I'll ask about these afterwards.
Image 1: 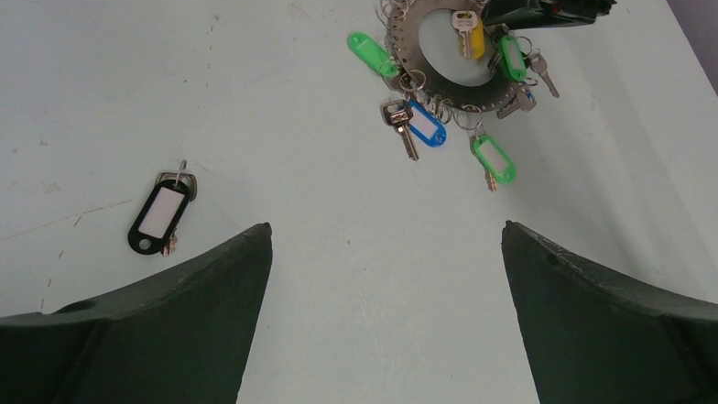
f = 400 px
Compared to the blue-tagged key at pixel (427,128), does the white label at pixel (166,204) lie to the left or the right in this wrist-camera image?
left
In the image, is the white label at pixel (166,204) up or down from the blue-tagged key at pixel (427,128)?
down
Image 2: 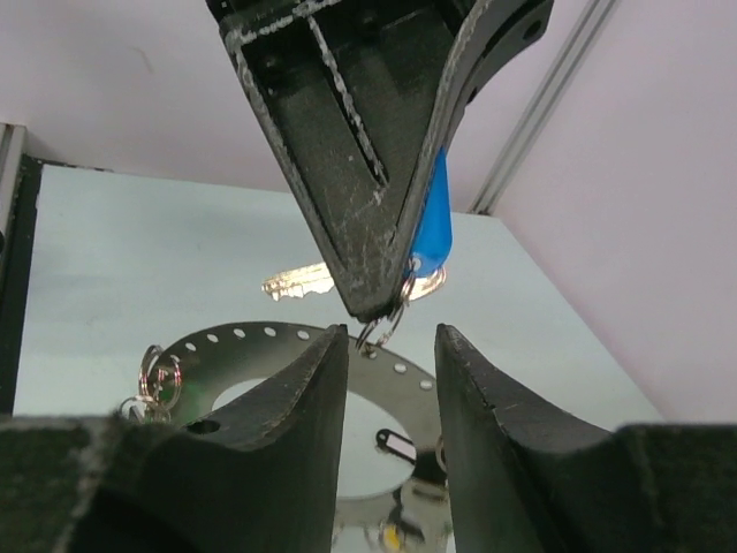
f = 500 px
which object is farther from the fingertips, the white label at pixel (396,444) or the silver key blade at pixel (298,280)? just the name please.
the white label
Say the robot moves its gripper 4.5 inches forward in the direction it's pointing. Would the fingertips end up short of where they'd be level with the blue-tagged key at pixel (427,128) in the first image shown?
yes
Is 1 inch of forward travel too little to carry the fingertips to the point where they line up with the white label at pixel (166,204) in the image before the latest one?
yes
